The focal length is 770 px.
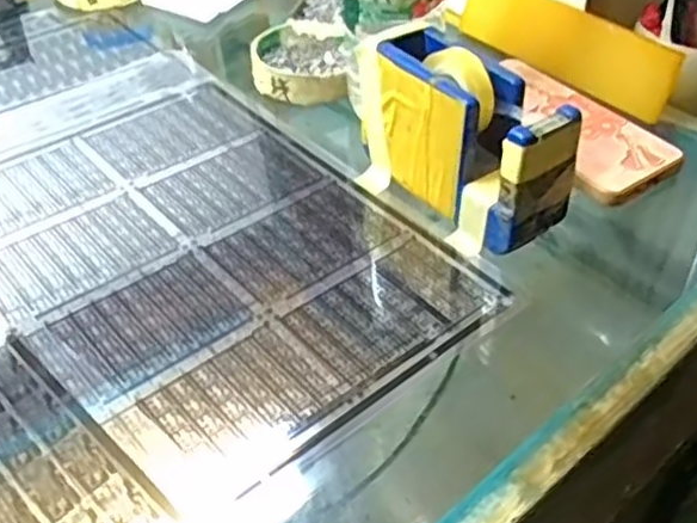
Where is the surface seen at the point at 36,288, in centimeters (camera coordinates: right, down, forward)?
(-16.2, 1.4, 41.5)

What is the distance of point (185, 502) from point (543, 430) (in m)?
0.16

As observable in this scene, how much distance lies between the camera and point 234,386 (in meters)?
0.36

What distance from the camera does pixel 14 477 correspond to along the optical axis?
0.33 m

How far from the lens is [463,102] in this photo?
0.40m

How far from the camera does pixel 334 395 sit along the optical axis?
35.4 cm

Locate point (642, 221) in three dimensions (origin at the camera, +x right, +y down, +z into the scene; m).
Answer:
(0.268, -0.037, 0.682)

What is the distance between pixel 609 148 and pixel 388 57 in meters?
0.16

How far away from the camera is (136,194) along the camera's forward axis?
18.69 inches

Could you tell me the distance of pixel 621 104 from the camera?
1.815ft

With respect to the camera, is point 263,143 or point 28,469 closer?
point 28,469

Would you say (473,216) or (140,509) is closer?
(140,509)

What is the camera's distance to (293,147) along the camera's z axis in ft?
1.67

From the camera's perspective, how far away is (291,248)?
0.43 meters

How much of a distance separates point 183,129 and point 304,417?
258 mm

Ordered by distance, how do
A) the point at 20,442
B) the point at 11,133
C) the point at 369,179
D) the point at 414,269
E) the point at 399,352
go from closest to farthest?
the point at 20,442, the point at 399,352, the point at 414,269, the point at 369,179, the point at 11,133

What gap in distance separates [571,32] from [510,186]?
233 millimetres

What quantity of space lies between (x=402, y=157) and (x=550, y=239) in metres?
0.26

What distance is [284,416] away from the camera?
346mm

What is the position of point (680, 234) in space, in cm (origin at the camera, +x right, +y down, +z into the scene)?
(30.1, -2.5, 67.5)

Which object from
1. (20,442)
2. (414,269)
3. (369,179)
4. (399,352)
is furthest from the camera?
(369,179)

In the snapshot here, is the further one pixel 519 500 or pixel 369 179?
pixel 369 179

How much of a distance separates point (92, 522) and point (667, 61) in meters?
0.45
